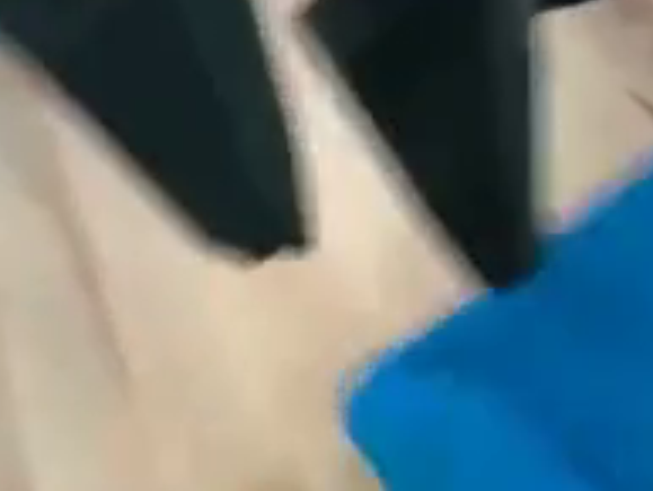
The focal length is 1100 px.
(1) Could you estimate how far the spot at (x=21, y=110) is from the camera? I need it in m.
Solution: about 0.525 meters
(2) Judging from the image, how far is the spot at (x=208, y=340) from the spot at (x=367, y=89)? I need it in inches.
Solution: about 7.1 inches
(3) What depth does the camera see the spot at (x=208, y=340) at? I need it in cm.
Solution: about 35.6 centimeters
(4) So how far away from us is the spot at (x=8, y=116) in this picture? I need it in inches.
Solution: about 20.9 inches
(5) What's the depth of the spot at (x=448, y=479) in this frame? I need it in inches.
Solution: about 10.2 inches
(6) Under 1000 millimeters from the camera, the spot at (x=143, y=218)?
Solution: yes
